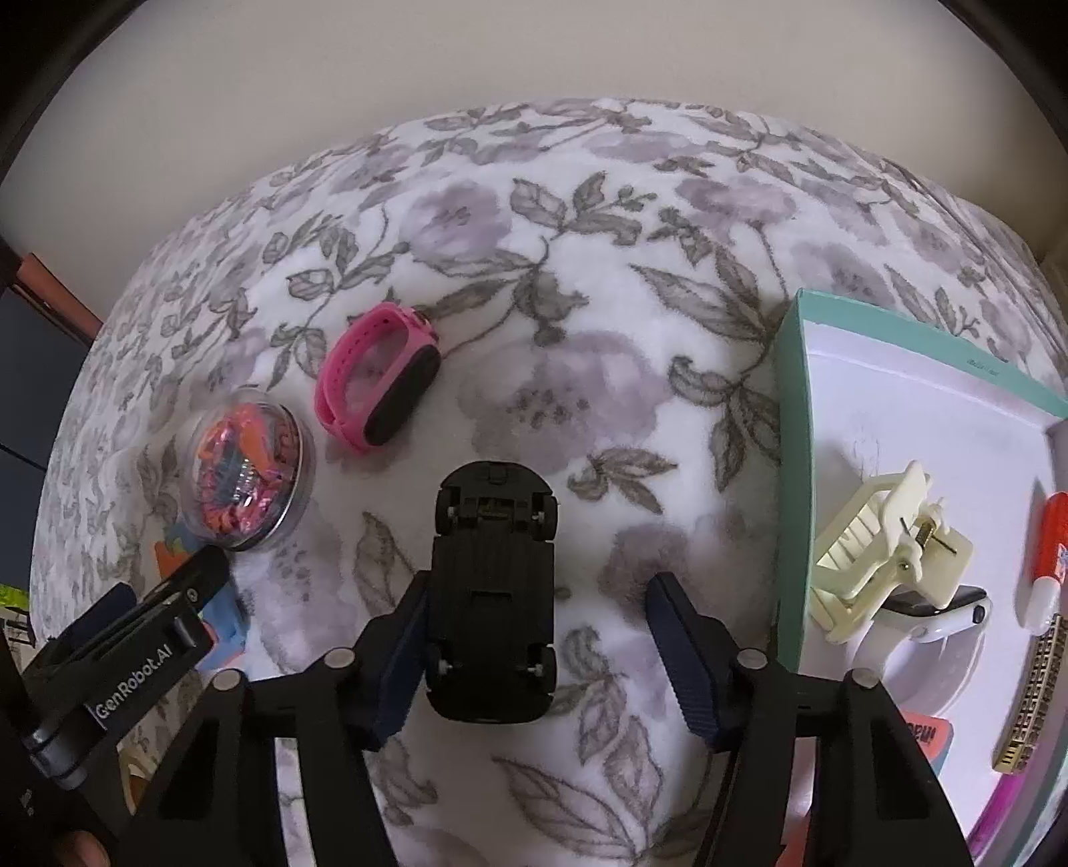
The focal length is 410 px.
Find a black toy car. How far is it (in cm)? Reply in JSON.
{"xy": [494, 587], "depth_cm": 10.2}
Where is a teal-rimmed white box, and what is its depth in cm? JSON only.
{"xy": [791, 434], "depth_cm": 11.3}
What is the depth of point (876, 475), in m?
0.110
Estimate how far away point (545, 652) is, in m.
0.098
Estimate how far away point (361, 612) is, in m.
0.134
